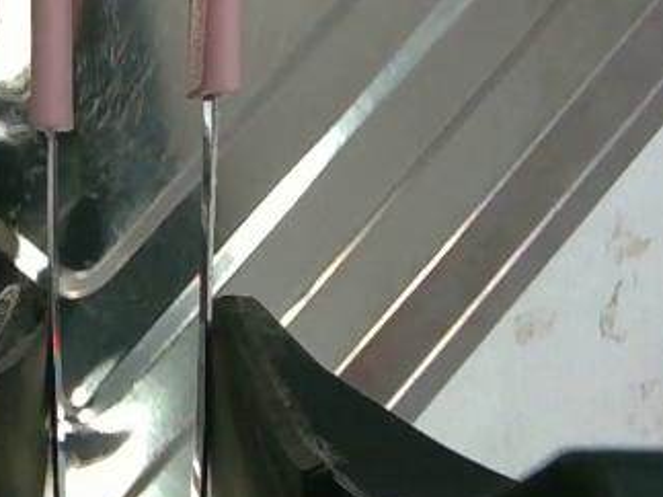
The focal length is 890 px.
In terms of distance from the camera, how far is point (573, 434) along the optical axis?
28.2 centimetres

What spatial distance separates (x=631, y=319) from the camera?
0.282m

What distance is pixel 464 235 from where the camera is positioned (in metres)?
0.236

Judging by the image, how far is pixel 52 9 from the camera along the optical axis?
0.120 metres

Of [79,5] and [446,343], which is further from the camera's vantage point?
[446,343]

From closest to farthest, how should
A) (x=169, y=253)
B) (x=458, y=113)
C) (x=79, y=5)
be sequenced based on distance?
1. (x=79, y=5)
2. (x=169, y=253)
3. (x=458, y=113)

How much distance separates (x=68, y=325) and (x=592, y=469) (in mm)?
162

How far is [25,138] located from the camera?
0.167 m

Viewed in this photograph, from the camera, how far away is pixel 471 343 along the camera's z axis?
240 millimetres

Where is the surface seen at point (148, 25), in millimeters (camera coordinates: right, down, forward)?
(-37, -45, 175)

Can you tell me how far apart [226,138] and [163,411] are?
64 mm

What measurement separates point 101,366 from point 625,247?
155mm

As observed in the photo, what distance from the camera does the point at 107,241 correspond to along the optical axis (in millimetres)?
183

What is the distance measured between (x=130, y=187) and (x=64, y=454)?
2.43 inches

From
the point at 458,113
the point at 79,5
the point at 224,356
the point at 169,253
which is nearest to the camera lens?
the point at 224,356

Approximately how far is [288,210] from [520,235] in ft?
0.227

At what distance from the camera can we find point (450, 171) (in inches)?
9.00

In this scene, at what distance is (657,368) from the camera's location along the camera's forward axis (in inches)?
11.63

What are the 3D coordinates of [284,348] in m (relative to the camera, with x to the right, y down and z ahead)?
(-0.006, 0.012, 0.112)

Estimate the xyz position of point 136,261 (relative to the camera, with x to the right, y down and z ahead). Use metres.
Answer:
(-0.042, 0.003, 0.188)

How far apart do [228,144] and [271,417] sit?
0.365 feet

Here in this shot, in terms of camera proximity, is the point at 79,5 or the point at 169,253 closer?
the point at 79,5

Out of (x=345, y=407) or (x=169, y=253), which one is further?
(x=169, y=253)
